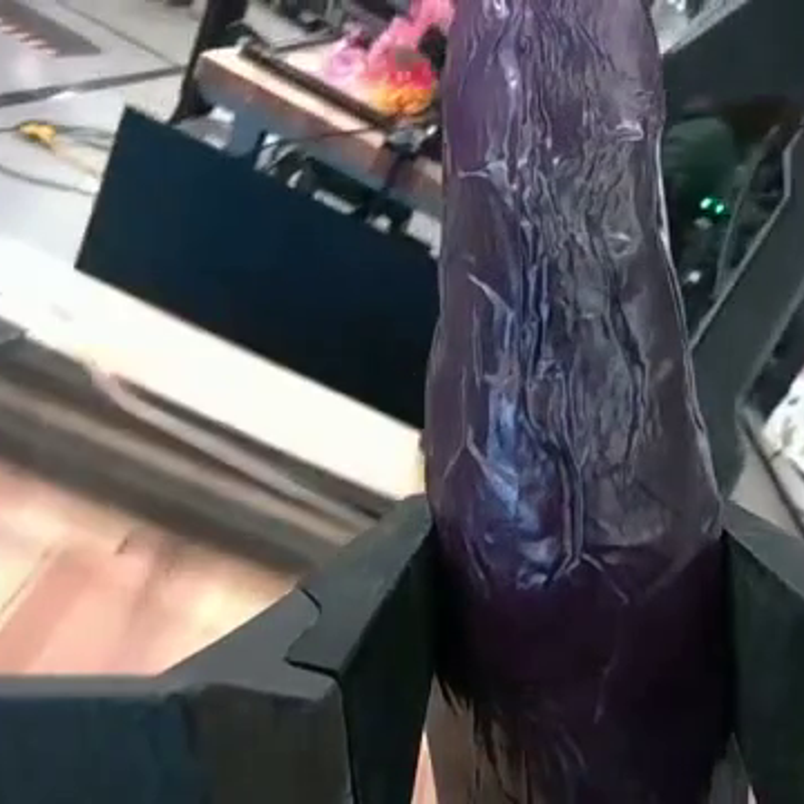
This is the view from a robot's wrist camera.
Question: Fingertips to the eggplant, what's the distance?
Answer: 0.034 m

